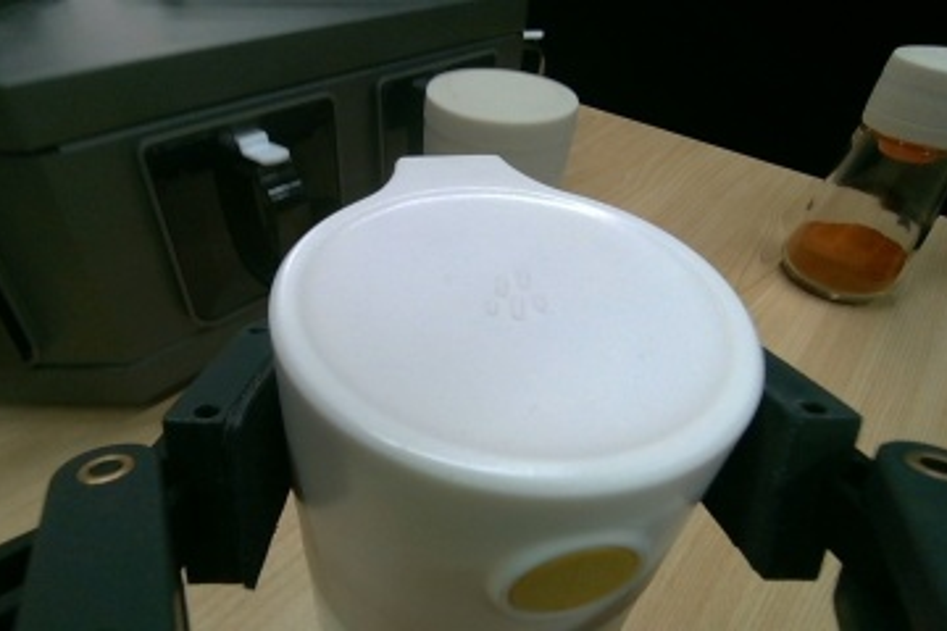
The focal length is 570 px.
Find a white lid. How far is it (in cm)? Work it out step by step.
Position in the image: (922, 106)
Endpoints: (920, 46), (920, 143)
Size in the image = 143 - 46 = 97 px
Actual size ~ 5.1 cm
Depth = focal length * actual size / size in the image = 570 * 5.1 / 97 = 30.0 cm
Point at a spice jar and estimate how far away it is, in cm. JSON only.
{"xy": [856, 237], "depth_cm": 32.2}
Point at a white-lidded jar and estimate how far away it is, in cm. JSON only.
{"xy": [519, 348], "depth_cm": 6.5}
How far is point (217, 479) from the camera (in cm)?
6.9
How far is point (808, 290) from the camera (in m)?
0.358
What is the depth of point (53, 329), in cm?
21.9
